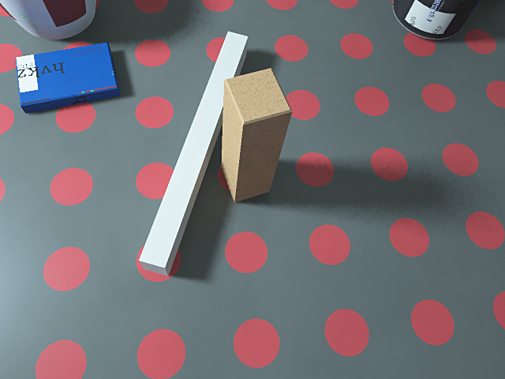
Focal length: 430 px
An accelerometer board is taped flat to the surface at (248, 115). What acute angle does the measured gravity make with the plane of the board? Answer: 90 degrees
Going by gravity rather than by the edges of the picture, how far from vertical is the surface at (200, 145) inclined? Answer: 90 degrees
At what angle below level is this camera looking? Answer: 65 degrees
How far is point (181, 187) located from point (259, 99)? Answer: 75 mm
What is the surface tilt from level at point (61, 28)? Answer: 74 degrees
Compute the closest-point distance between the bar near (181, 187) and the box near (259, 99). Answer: 8 mm
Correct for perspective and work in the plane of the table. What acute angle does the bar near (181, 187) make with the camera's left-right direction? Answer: 75 degrees
